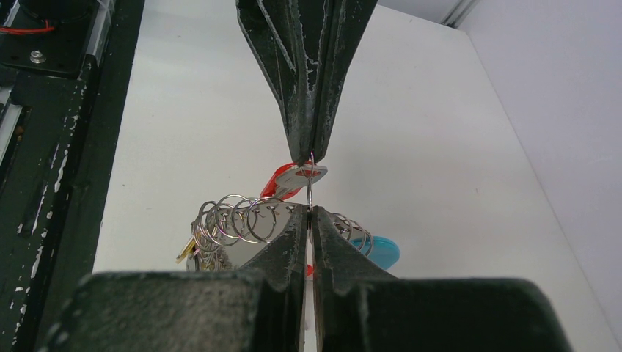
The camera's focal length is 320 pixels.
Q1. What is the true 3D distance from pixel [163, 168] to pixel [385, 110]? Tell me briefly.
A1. From pixel [163, 168] to pixel [385, 110] it is 35.4cm.

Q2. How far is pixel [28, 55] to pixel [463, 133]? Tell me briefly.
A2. A string stretched from pixel [28, 55] to pixel [463, 133] would measure 63.7cm.

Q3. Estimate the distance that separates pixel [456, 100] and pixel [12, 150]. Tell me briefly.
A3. The straight-line distance between pixel [456, 100] and pixel [12, 150] is 66.7cm.

